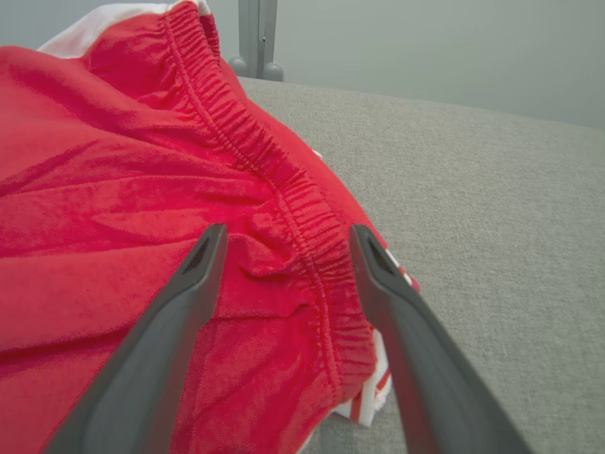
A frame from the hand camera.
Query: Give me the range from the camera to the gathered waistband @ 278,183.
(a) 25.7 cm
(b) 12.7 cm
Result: (b)
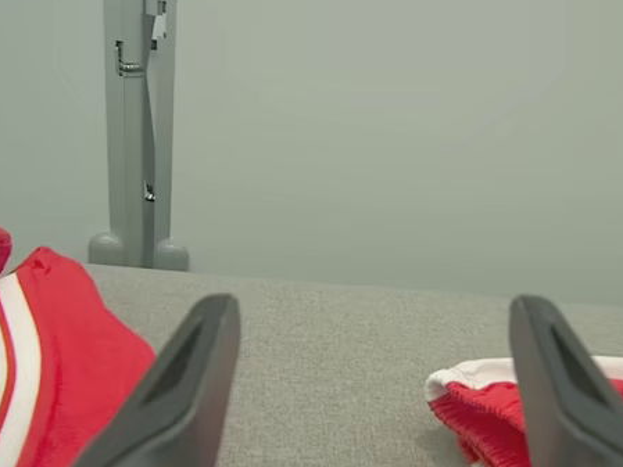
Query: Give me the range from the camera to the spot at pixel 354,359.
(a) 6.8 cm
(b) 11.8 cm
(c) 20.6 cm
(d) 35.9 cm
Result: (d)
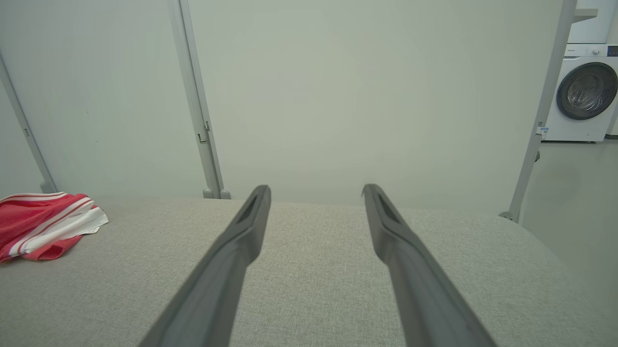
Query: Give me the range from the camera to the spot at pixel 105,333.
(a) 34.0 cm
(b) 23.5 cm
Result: (b)
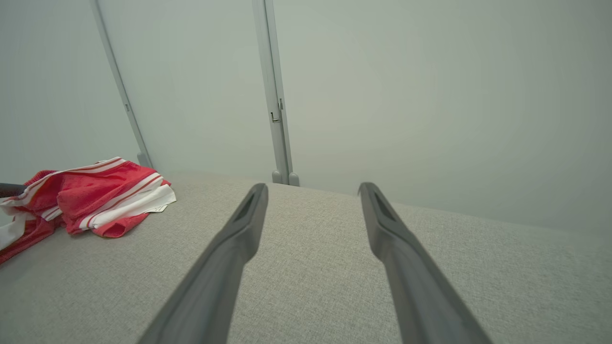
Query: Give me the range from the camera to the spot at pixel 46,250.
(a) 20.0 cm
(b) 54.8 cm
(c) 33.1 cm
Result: (c)
